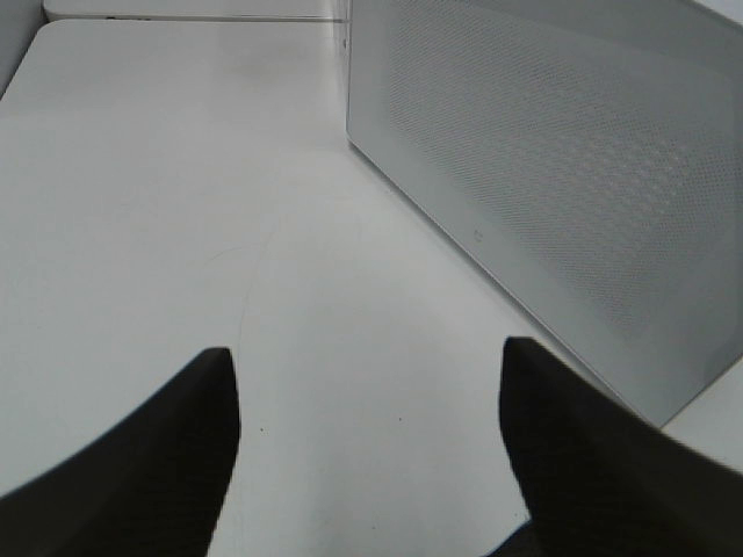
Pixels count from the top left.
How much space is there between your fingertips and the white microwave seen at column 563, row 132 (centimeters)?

22.6 cm

